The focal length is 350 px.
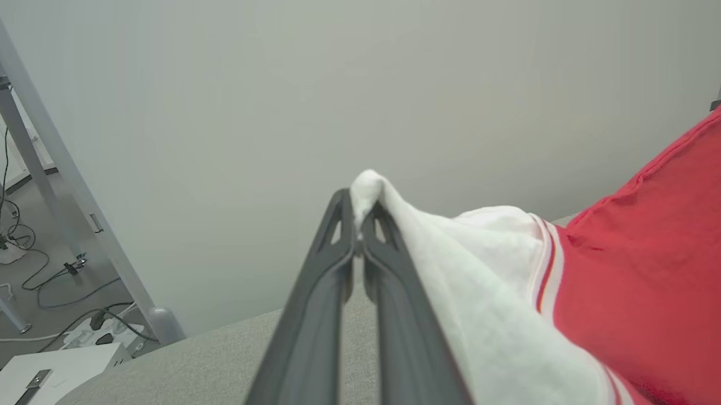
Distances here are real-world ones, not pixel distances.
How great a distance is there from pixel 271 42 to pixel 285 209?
26.9 centimetres

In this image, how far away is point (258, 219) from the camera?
0.590 metres

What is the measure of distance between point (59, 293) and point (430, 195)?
1341 mm

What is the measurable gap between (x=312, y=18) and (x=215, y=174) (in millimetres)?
279

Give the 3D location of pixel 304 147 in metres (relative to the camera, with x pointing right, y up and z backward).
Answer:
(-0.089, 0.089, -0.545)

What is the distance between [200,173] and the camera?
1.738ft

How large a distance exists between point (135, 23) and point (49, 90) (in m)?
0.155

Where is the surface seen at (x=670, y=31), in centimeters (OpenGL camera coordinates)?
(54.7, 30.0, -58.6)

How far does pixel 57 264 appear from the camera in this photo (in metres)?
1.318

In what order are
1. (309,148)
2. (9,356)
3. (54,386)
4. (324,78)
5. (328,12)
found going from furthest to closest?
(9,356)
(54,386)
(309,148)
(324,78)
(328,12)

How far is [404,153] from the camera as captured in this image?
588 millimetres

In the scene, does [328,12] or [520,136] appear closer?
[328,12]

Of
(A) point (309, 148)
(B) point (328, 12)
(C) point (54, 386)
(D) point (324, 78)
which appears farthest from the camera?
(C) point (54, 386)

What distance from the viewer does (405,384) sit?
5.9cm

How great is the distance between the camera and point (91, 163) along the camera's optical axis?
19.17 inches

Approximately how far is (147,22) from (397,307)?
0.518m

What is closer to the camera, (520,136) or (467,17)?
(467,17)

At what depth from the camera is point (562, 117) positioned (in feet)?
2.033

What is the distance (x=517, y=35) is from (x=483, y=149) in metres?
0.190

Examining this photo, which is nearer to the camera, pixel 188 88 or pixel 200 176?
pixel 188 88

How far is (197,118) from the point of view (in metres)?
0.488

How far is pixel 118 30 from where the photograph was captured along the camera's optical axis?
41.4cm

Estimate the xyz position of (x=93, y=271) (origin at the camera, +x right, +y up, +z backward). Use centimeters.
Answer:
(-99.7, -26.1, -124.3)
